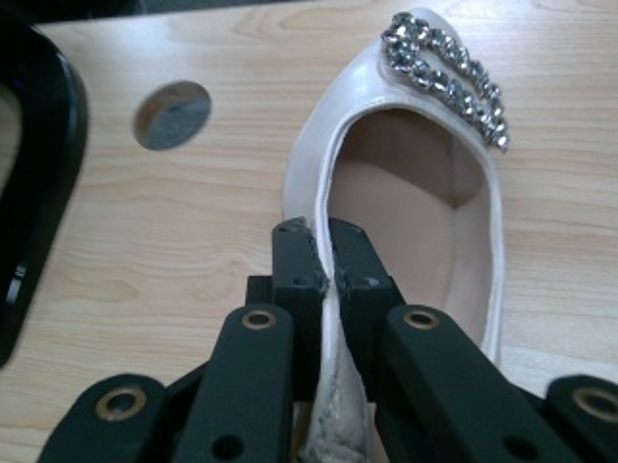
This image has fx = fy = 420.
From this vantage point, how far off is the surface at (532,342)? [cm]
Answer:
15.9
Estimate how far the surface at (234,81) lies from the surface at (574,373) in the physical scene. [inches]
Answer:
8.3
